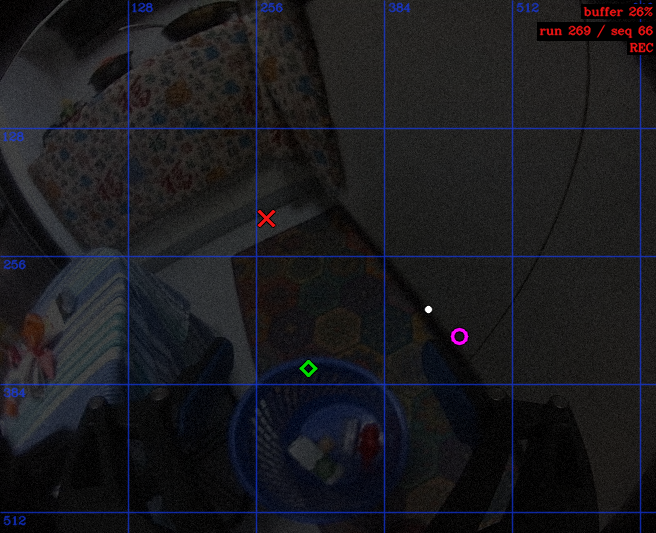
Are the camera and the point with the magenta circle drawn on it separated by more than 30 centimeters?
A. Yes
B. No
A
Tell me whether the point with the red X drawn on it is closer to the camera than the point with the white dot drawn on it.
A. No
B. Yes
A
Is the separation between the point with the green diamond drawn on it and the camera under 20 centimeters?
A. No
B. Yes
A
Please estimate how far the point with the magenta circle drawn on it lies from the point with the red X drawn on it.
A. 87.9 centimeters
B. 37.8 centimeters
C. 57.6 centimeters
A
